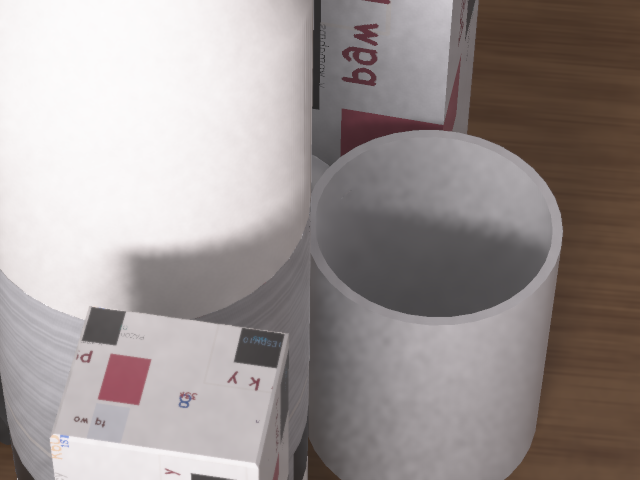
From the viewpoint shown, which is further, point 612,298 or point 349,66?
point 612,298

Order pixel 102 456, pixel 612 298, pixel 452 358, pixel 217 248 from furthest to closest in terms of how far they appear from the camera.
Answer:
pixel 612 298
pixel 452 358
pixel 217 248
pixel 102 456

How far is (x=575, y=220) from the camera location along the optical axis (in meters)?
0.813

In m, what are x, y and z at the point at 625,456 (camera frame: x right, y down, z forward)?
(0.098, 0.070, 0.748)

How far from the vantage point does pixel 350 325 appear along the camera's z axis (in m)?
0.679

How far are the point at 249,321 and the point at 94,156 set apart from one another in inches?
3.21

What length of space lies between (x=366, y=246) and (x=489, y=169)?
0.052 m

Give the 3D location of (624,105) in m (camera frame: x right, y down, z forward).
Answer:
(0.111, -0.049, 0.850)

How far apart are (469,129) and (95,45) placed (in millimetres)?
338

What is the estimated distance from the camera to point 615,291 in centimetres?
79.3

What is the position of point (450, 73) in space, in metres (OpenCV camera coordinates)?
(0.040, -0.051, 0.713)

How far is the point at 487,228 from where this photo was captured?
0.736 m

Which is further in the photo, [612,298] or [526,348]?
[612,298]

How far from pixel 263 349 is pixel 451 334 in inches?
5.88

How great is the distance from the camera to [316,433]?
740 millimetres

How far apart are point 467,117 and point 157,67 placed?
0.303 m

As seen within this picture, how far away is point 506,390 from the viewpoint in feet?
2.300

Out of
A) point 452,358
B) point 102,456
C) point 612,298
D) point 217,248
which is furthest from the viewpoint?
point 612,298

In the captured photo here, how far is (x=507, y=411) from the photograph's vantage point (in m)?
0.711

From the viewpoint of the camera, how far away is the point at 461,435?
708 mm

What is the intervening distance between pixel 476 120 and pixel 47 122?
33.4 cm

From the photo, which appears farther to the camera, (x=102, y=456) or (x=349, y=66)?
(x=349, y=66)

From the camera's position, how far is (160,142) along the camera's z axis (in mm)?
533
